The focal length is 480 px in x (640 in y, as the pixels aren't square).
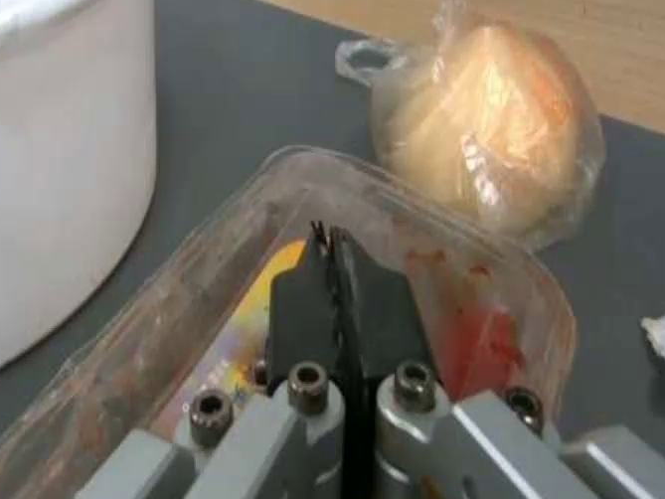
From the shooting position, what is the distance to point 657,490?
73 mm

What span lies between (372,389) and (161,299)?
10.9 centimetres

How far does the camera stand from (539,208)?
0.20 meters

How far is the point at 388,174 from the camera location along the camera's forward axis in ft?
0.68

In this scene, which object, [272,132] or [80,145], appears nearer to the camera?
[80,145]

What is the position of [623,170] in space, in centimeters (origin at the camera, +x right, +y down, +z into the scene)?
(13.9, -2.9, 24.6)

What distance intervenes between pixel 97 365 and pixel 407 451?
0.392 ft

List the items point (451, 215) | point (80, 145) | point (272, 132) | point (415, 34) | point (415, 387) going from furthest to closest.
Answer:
1. point (415, 34)
2. point (272, 132)
3. point (451, 215)
4. point (80, 145)
5. point (415, 387)

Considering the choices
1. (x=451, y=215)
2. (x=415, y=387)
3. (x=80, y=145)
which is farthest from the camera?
(x=451, y=215)

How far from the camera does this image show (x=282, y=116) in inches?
10.68

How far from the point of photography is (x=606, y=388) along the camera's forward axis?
0.545 ft

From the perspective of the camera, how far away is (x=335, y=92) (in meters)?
0.29

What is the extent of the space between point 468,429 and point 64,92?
13.1 cm

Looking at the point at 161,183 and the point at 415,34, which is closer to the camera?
the point at 161,183

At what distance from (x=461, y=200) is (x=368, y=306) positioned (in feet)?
0.28

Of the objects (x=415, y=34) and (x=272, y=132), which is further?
(x=415, y=34)

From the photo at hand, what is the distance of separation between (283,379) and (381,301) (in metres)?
0.03

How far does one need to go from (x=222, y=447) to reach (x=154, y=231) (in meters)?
0.15

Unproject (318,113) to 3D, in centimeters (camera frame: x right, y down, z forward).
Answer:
(-0.9, -5.7, 27.4)

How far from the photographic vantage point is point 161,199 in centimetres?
22.3

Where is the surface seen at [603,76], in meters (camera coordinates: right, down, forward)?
(0.168, -0.081, 0.319)

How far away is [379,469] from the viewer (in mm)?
95

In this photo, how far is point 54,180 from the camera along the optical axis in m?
0.15
